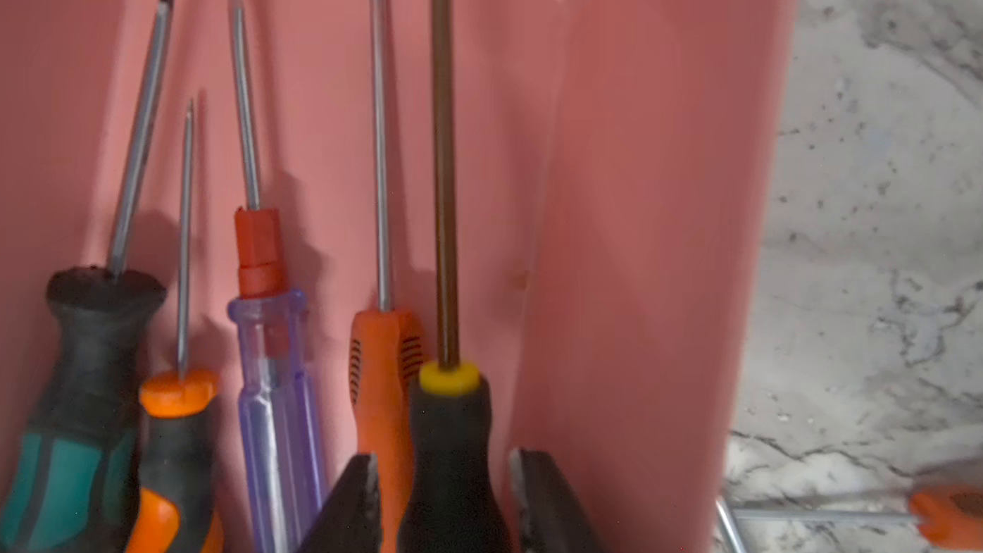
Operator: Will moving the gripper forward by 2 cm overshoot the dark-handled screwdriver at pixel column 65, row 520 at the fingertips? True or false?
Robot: True.
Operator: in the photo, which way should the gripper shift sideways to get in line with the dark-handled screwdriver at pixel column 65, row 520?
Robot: left
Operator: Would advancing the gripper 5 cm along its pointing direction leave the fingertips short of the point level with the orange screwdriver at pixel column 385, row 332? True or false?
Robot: False.
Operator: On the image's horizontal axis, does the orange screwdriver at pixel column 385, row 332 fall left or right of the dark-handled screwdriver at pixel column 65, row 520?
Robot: right
